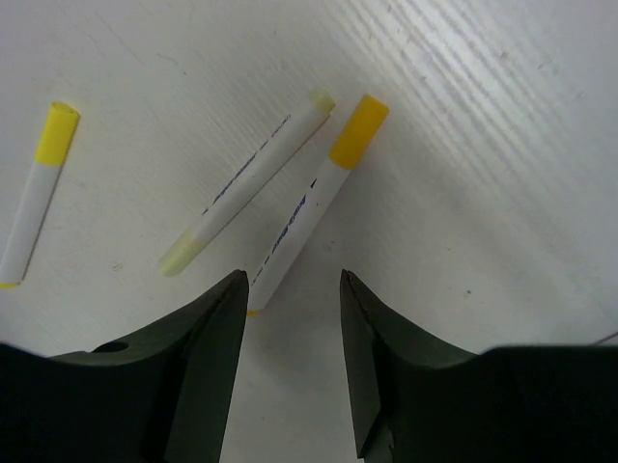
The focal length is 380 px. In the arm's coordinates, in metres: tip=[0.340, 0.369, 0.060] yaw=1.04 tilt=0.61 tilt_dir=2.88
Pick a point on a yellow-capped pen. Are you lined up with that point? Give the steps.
Yellow-capped pen: pixel (63, 118)
Spot straight below the gripper: (312, 247)
Offset right in the image: about -0.122 m
Offset up in the image: about 0.061 m
Image right, in the arm's axes = (cos(yaw), sin(yaw)) = (cos(1.04), sin(1.04)) = (0.506, 0.862)
Image up, in the arm's axes = (-sin(yaw), cos(yaw)) = (-0.862, 0.506)
Move = offset right * image right + offset up * image up = -0.122 * (0.506, 0.862) + 0.061 * (-0.862, 0.506) = (-0.114, -0.074) m
Goal = tip + move = (0.340, 0.369) + (-0.114, -0.074) = (0.226, 0.295) m
Length of the move = sqrt((-0.114)^2 + (-0.074)^2) = 0.136 m
Lined up (within 0.02 m)? 0.136 >= 0.02, so no
